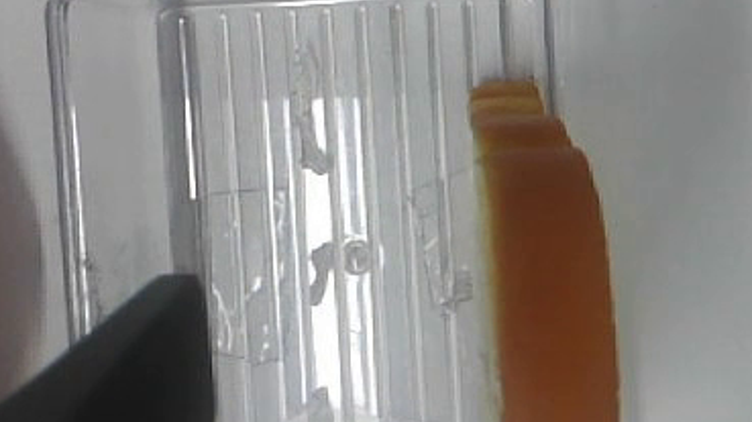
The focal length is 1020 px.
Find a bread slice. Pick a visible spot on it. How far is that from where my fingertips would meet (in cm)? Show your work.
Where the fingertips would meet: pixel (474, 334), depth: about 12.0 cm
Bread slice: pixel (551, 304), depth: about 17.0 cm
Forward = object depth - fingertip depth = 17.0 - 12.0 = 5.0 cm
Right of the fingertips: about 1.3 cm
Down from the fingertips: about 0.8 cm
Total distance = sqrt(forward^2 + right^2 + down^2) = sqrt(5.0^2 + 1.3^2 + 0.8^2) = 5.2 cm
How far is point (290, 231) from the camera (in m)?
0.317
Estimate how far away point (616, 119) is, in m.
0.303
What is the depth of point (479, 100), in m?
0.289
